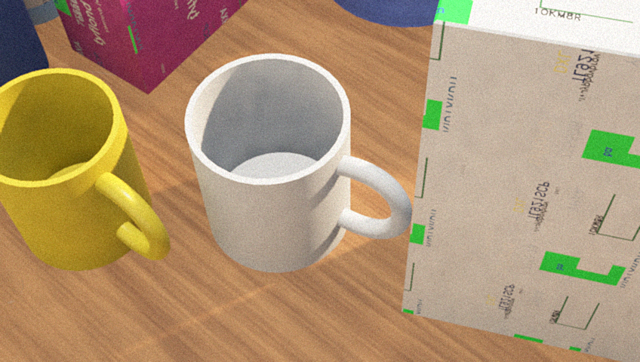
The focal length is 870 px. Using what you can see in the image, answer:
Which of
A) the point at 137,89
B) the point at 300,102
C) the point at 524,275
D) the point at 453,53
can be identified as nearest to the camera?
the point at 453,53

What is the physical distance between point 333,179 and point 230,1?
0.188m

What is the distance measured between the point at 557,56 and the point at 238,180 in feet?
0.545

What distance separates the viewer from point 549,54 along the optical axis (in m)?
0.266

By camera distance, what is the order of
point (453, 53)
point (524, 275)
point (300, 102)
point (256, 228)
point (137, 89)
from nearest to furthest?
point (453, 53) → point (524, 275) → point (256, 228) → point (300, 102) → point (137, 89)

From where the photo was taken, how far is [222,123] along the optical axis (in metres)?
0.448

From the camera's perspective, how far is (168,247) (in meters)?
0.417

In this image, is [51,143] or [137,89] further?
[137,89]

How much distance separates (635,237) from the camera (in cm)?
33.2

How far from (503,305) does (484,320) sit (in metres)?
0.021

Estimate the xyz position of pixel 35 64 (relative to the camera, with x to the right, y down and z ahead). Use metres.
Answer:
(-0.167, -0.068, 0.512)

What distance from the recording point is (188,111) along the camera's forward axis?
0.409m

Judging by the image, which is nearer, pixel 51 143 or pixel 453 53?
pixel 453 53

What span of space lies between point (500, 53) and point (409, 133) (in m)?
0.230

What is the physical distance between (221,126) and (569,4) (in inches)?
8.74

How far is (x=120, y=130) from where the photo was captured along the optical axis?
41.1cm

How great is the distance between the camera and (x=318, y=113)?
44.8cm

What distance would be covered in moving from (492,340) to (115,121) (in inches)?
8.28

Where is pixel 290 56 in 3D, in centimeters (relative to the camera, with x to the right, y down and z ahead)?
(-1.4, -6.1, 42.6)

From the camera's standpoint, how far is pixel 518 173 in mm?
319

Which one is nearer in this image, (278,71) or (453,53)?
(453,53)

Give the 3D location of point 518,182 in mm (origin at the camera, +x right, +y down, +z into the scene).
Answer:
(73, 1, 324)

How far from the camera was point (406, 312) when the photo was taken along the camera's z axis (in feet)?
1.433
